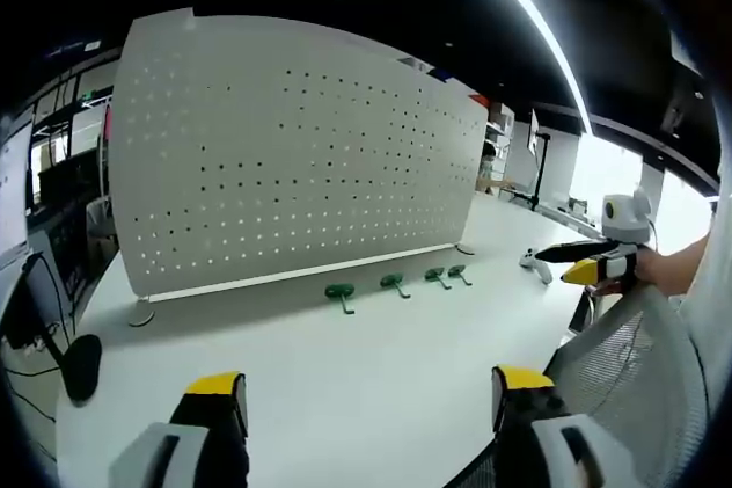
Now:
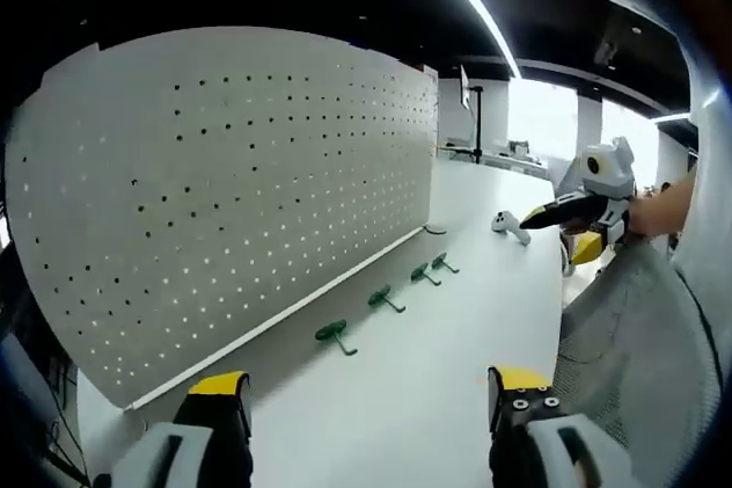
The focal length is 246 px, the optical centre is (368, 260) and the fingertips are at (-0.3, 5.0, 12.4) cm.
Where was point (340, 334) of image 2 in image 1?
[346, 297]
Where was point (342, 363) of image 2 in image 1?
[338, 317]
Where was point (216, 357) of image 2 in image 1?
[234, 285]
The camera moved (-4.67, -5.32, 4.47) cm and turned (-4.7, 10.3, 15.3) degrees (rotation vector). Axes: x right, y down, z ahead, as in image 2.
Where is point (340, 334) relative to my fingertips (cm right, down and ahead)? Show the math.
Match in image 1: (346, 297)
Lens distortion: small
With the camera's turn undone = (346, 297) rotated by (4.7, -10.3, -15.3) degrees = (309, 288)
Shift in y = 288 - 334 = -46 px
Pixels from centre = 288 - 260 = 28 px
Depth = (focal length · move down - pixels from centre · move ahead) / shift = (246 · (-5.32) - 28 · 4.47) / (-46) = (-1308.72 - 125.16) / (-46) = -1433.88 / (-46) = 31.2 cm
Right of the camera ≈ -3.7 cm
Down from the camera ≈ 9.8 cm
Offset = (right, down, depth) - fingertips = (-3.7, 9.8, 31.2) - (-0.3, 5.0, 12.4) = (-3.4, 4.8, 18.8) cm
If I closed now, would that point be between the fingertips? no
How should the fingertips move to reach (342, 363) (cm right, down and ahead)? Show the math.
Match in image 1: (338, 317)
Lens distortion: too large to triangulate
Depth by eye ≈ 26.6 cm
Right of the camera ≈ -3.0 cm
Down from the camera ≈ 12.0 cm
Offset = (right, down, depth) - fingertips = (-3.0, 12.0, 26.6) - (-0.3, 5.0, 12.4) = (-2.7, 7.0, 14.2) cm
If I closed now, would that point be between the fingertips? no
